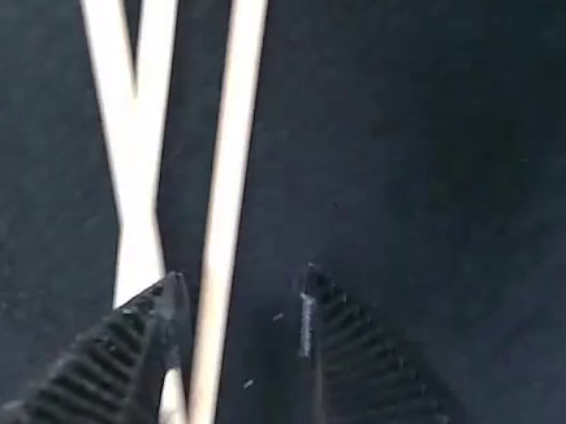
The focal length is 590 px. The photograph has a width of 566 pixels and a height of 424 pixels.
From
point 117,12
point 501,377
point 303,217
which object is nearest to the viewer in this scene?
point 117,12

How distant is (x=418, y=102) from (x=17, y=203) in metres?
0.093

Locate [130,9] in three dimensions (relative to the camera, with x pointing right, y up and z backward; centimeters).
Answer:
(-3.1, 4.1, -11.9)

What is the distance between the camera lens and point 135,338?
0.354ft

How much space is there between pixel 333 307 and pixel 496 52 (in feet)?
0.237

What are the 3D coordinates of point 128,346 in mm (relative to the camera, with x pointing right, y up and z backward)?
(-28, -25, -106)

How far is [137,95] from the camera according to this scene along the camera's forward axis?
0.404 ft

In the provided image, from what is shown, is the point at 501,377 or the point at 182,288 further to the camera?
the point at 501,377

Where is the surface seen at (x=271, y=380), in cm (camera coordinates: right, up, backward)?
(-0.3, -4.4, -15.4)

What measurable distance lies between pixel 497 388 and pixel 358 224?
0.069 m

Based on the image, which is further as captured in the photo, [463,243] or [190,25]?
[463,243]

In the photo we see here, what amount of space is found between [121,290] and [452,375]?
3.74 inches

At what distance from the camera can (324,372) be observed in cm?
10.1

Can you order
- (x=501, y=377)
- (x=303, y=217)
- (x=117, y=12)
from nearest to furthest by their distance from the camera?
(x=117, y=12) < (x=303, y=217) < (x=501, y=377)

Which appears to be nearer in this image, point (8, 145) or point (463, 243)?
point (8, 145)

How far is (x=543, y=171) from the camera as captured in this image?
0.156 metres

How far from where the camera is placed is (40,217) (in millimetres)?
126

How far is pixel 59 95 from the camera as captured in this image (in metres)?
0.120

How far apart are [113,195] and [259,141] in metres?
0.035

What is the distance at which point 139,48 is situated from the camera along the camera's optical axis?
120mm

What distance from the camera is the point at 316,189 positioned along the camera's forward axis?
0.141m

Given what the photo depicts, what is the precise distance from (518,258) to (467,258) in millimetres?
15

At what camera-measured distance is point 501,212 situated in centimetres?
15.6
